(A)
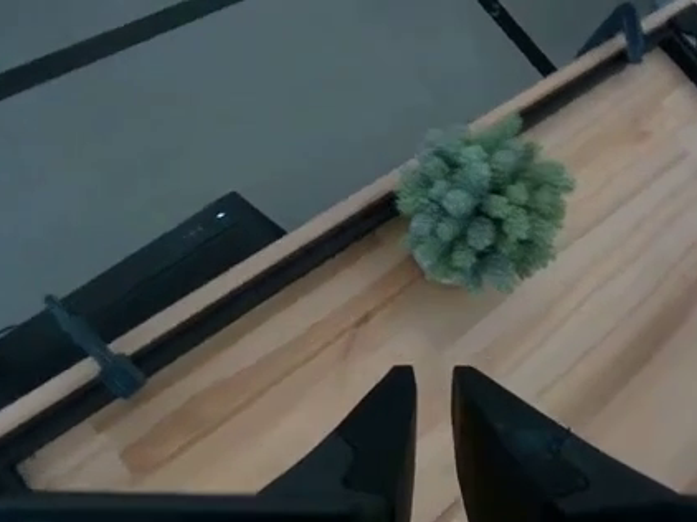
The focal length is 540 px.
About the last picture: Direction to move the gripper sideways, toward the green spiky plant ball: right.
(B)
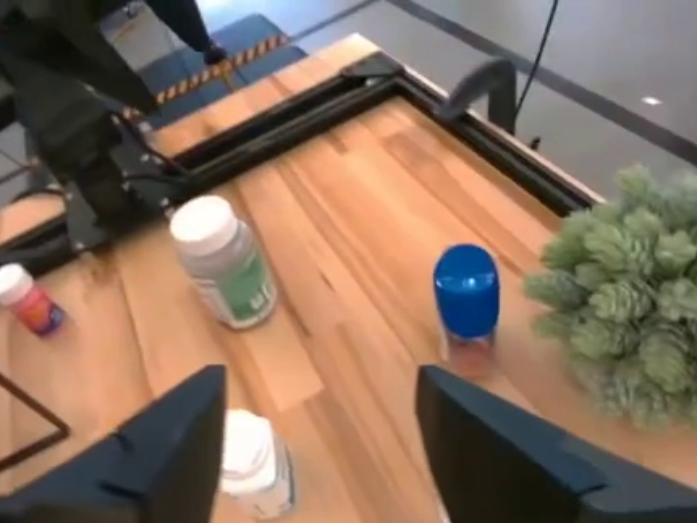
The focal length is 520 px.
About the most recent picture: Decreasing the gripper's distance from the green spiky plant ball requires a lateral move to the right.
